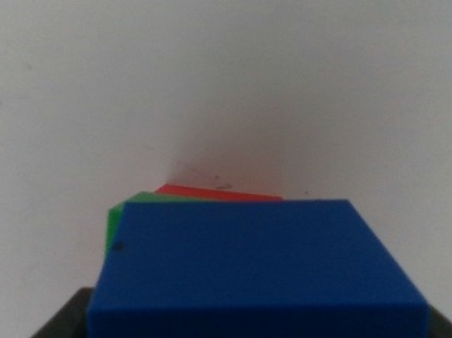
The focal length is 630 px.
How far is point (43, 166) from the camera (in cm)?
25.1
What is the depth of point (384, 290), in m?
0.102
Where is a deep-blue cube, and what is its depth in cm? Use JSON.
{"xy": [258, 315], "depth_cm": 9.7}
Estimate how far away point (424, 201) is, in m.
0.248
